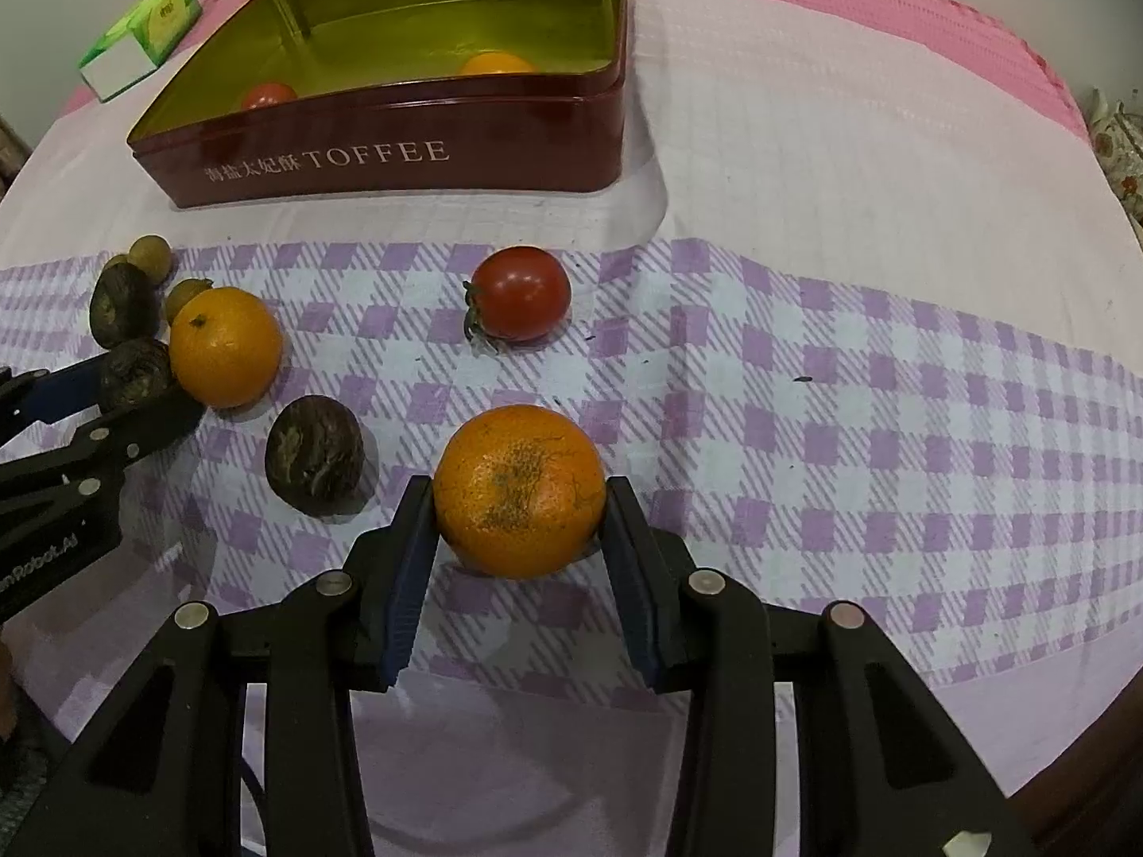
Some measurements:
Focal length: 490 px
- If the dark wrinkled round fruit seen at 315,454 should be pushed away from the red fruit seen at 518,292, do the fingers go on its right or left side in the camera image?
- Right.
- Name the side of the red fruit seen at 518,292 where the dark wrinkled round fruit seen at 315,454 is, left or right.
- Left.
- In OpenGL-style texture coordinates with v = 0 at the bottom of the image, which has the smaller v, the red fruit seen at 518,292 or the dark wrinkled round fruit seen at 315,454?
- The dark wrinkled round fruit.
